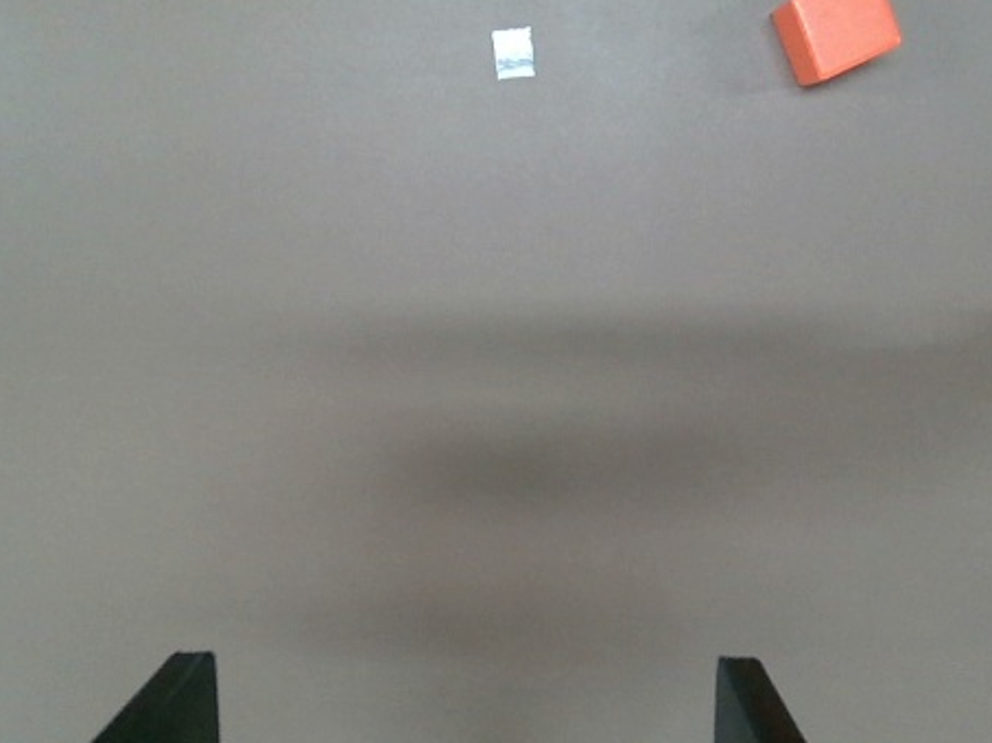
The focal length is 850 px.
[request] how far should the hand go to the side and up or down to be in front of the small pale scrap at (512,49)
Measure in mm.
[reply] right by 3 / up by 222
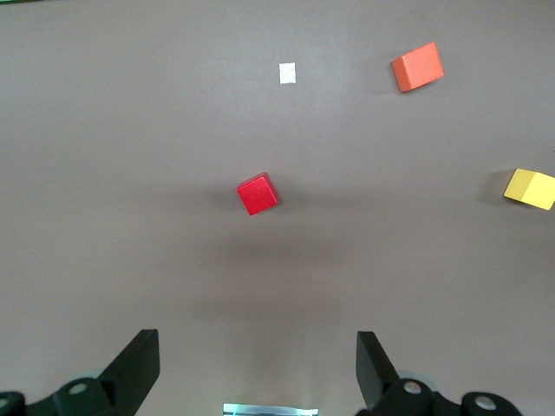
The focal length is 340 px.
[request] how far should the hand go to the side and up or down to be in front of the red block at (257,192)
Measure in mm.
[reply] left by 26 / up by 60
